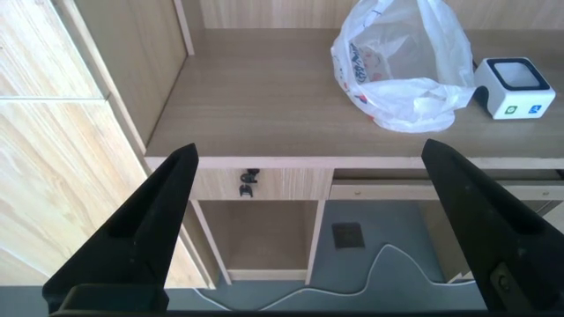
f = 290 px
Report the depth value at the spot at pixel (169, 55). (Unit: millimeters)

roughly 573 millimeters

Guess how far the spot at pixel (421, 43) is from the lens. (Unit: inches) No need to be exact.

roughly 23 inches

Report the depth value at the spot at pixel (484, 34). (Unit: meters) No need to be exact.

roughly 0.76 meters

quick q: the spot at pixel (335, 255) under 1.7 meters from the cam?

yes

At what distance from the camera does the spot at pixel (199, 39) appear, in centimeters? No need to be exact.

roughly 70 centimeters

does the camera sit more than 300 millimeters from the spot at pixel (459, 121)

yes

